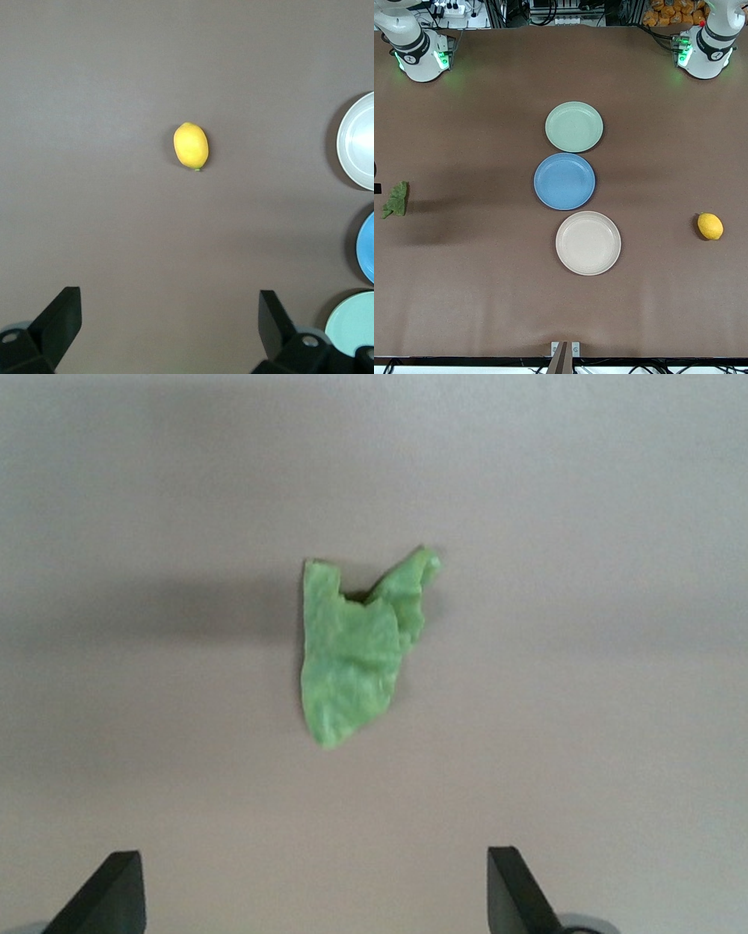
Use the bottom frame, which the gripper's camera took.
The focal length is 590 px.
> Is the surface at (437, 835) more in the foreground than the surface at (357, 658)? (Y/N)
N
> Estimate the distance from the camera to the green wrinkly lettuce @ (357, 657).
approx. 13.4 inches
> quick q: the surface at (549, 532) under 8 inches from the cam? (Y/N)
N
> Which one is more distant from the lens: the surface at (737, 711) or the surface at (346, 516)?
the surface at (737, 711)
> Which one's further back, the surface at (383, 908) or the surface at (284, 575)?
the surface at (383, 908)
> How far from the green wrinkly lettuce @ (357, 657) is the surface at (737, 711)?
approx. 10.1 inches
